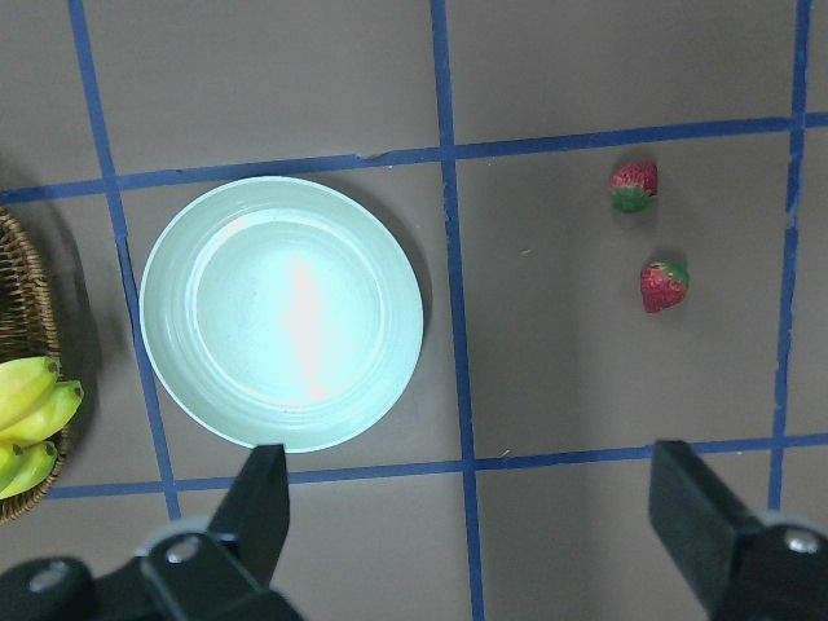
<question>One statement says the plate at (282, 303) is right of the image centre; another says it is left. Which should be accepted, the first or the second?</question>
<answer>the second</answer>
<question>If a short strip of tape had to go all the way around its width, which is it less likely to reach around, the plate at (282, 303) or the strawberry at (634, 184)?</question>
<answer>the plate</answer>
<question>With only a small cloth at hand, which would be easier to cover completely, the plate at (282, 303) or the strawberry at (634, 184)?</question>
<answer>the strawberry</answer>
